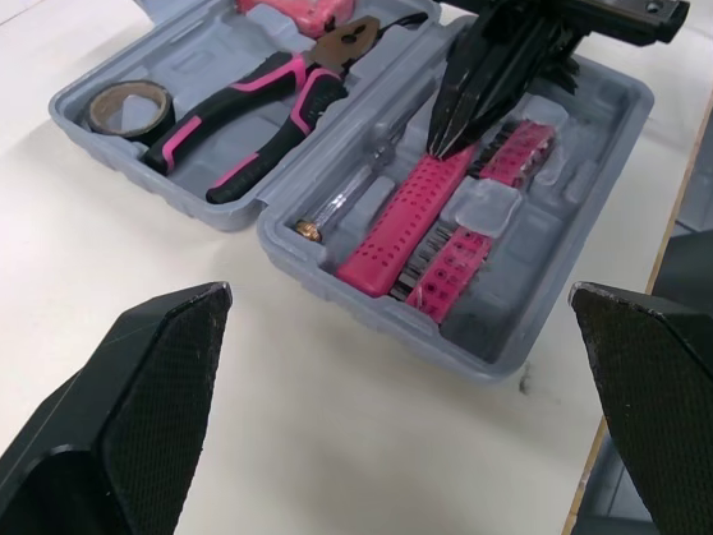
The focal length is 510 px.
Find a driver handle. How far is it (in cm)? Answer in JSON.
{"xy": [401, 217], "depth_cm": 21.9}
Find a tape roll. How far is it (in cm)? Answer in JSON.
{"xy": [124, 106], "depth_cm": 25.8}
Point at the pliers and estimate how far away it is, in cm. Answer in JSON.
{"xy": [283, 146], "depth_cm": 24.1}
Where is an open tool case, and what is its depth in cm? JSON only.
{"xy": [548, 300], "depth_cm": 20.0}
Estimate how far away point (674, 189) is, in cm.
25.5
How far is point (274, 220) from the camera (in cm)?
21.5
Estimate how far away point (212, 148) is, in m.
0.245
